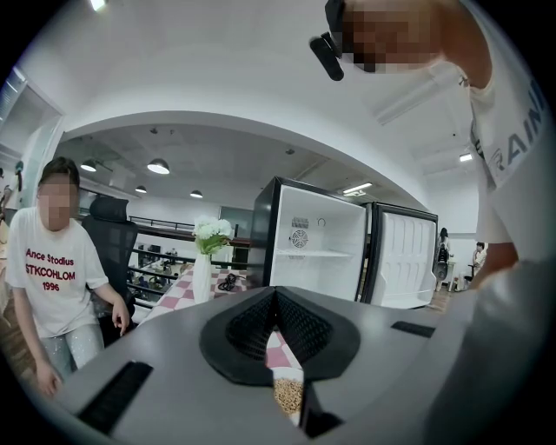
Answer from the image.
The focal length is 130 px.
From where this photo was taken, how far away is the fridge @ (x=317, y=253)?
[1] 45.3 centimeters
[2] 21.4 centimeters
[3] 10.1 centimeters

1

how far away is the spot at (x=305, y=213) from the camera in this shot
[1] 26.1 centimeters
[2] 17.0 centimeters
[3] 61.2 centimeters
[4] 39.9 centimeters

3

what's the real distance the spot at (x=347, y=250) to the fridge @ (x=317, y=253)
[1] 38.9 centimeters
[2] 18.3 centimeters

2

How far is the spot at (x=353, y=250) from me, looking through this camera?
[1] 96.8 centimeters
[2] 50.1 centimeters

2

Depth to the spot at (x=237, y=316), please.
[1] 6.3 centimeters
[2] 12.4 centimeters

1

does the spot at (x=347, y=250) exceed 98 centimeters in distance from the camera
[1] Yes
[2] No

2

